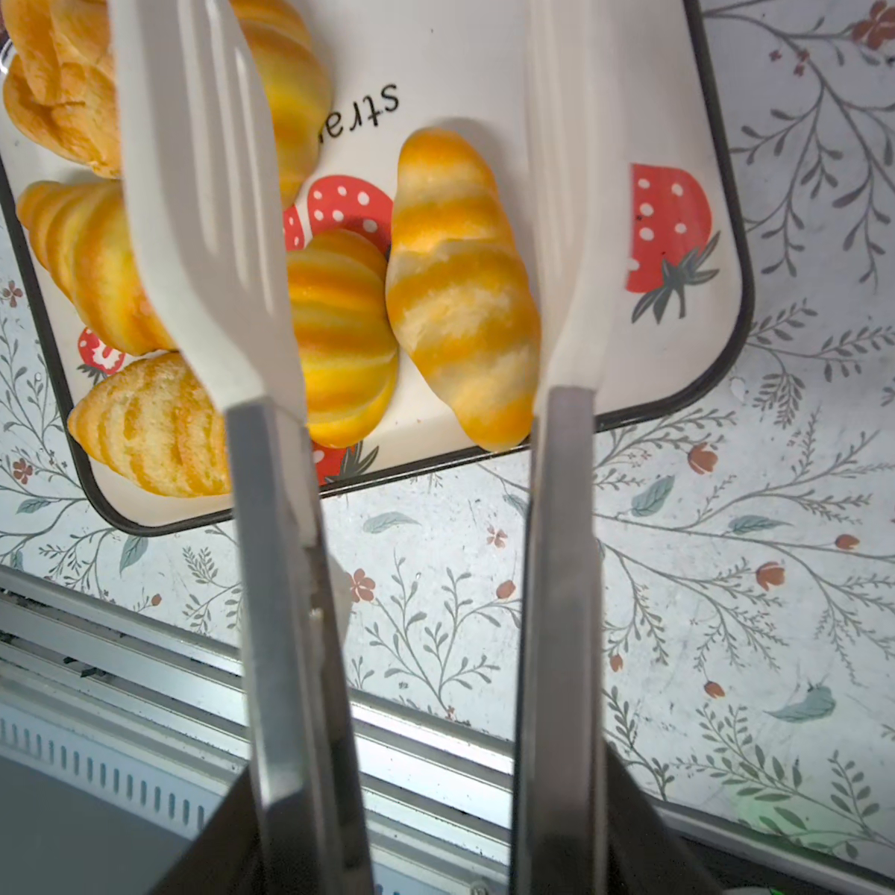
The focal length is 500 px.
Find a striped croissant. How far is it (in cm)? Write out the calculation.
Pixel: (457, 286)
Endpoints: (413, 135), (502, 450)
Size in the image = √((502 − 413)² + (450 − 135)²) = 327 px
Real size ≈ 12.9 cm
Distance from the camera = focal length × real size ÷ size in the image = 500 × 12.9 ÷ 327 = 19.7 cm
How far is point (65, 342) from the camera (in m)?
0.287
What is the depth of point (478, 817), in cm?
27.1
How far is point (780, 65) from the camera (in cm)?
19.7
